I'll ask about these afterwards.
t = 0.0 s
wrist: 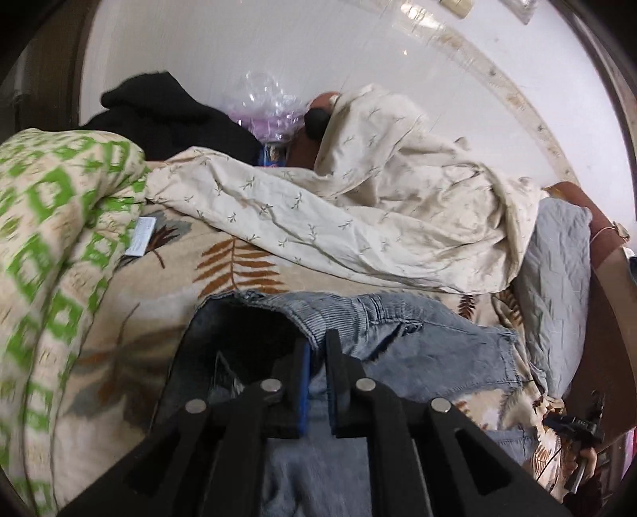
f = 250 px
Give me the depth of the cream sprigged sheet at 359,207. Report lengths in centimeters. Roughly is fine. 42
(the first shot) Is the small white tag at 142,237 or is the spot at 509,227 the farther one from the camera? spot at 509,227
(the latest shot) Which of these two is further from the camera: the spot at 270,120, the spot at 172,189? spot at 270,120
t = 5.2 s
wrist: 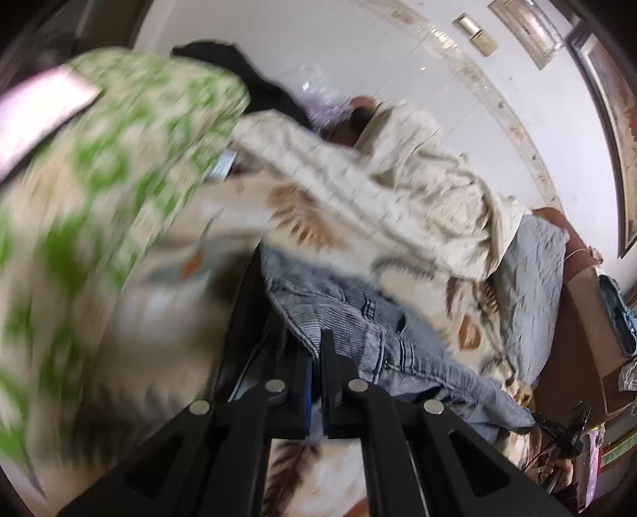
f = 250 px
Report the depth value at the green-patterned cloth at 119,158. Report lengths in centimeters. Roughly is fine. 10
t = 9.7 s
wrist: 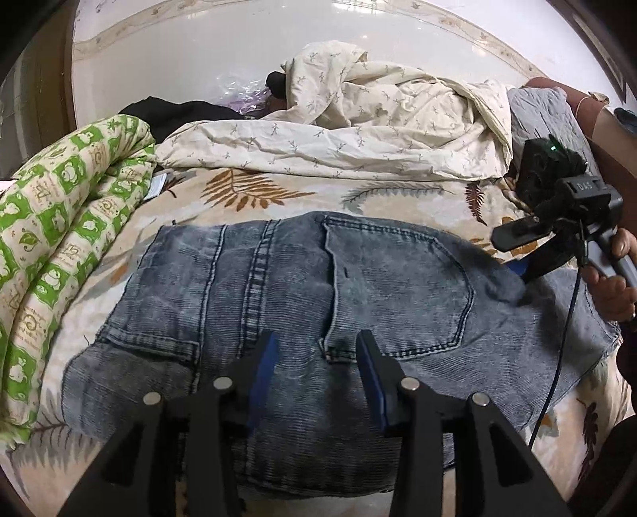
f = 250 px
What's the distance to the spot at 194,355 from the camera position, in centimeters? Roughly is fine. 11
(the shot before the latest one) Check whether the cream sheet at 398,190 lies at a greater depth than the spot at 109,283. yes
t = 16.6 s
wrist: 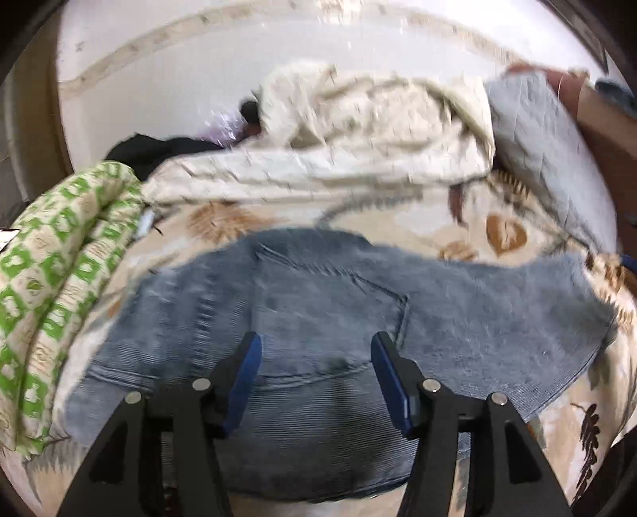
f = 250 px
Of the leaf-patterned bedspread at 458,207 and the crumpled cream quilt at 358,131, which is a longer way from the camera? crumpled cream quilt
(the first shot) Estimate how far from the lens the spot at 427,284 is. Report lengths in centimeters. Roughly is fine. 40
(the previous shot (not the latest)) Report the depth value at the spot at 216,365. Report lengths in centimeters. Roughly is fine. 11
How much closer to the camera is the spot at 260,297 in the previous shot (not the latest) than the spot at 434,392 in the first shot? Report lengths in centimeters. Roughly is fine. 17
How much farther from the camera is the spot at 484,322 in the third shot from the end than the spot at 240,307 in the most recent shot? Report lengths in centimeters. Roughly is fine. 44
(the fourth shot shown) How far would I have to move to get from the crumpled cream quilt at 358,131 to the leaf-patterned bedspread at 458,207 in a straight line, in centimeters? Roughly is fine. 27
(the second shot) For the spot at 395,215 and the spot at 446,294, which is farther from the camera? spot at 446,294
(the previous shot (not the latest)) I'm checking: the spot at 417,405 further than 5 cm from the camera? yes
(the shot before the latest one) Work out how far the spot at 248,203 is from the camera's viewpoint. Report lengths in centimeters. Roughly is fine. 30
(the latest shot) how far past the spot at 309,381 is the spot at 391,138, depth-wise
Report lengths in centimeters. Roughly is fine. 32
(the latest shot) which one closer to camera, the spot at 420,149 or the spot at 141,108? spot at 420,149
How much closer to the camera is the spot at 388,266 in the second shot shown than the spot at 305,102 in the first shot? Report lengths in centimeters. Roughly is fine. 11
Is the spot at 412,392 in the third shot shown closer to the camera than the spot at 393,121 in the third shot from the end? yes
